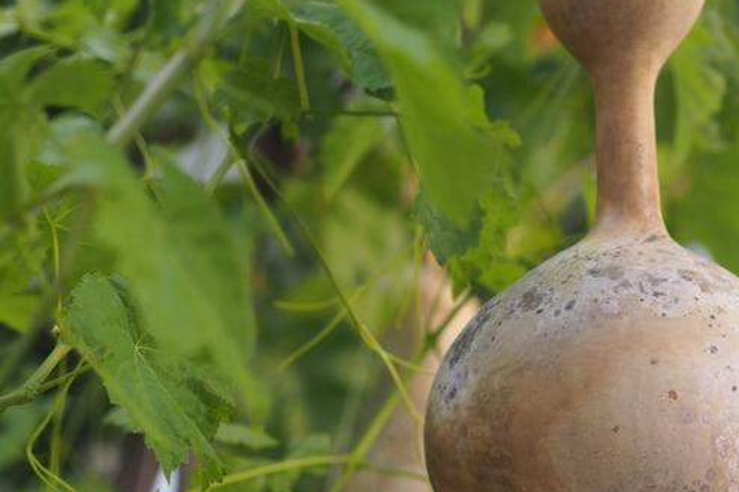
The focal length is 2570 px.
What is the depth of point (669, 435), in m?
0.930
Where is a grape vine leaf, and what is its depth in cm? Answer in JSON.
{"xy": [413, 72], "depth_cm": 76.6}
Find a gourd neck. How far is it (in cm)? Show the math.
Position in the image: (627, 148)
Edge pixels: (623, 62), (630, 231)
Size in the image = √((630 - 623)² + (231 - 62)²) = 169 px
Actual size ≈ 6.8 cm
Distance = focal length · actual size / size in the image = 2570 · 6.8 / 169 = 103.4 cm
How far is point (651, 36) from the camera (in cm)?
104.7
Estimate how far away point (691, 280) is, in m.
0.963
